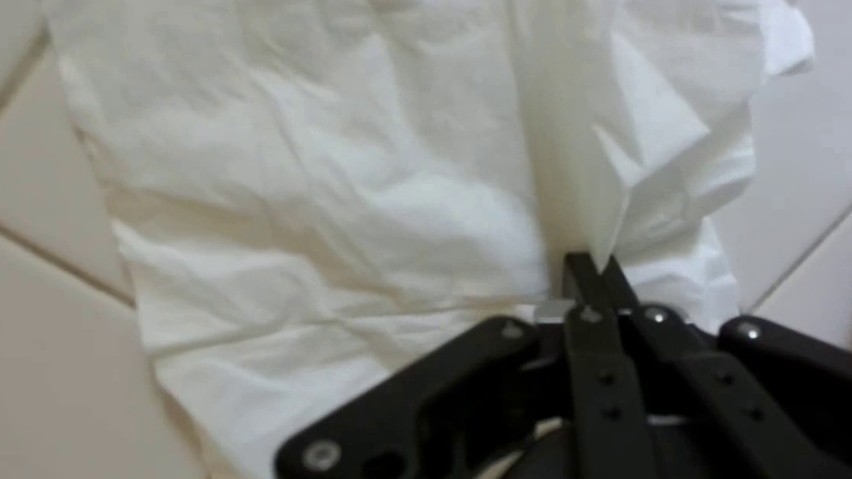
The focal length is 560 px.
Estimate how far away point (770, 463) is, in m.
0.076
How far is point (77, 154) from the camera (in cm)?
14.9
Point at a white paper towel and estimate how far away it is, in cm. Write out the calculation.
Location: (387, 122)
Endpoints: (117, 237), (737, 192)
Size in the image = √((737 − 117)² + (237 − 192)²) = 622 px
Real size ≈ 17.3 cm
Depth = focal length × real size ÷ size in the image = 560 × 17.3 ÷ 622 = 15.6 cm
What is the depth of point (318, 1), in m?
0.146
